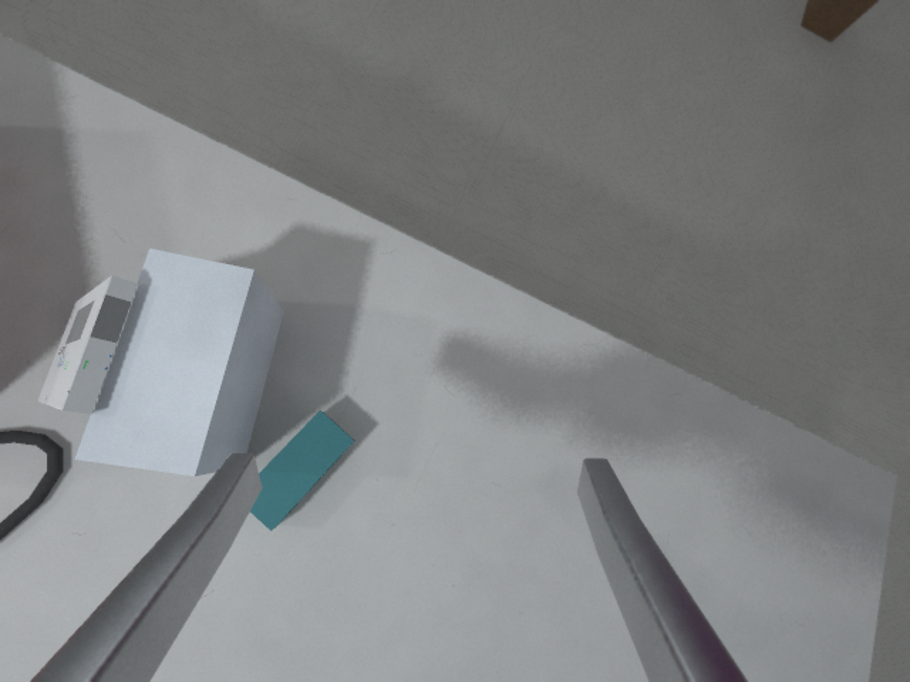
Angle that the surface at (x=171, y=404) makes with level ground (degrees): 0
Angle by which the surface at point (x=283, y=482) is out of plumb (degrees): 90
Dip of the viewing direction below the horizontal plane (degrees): 74
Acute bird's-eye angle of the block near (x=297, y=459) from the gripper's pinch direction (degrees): 50
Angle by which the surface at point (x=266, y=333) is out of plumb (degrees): 0
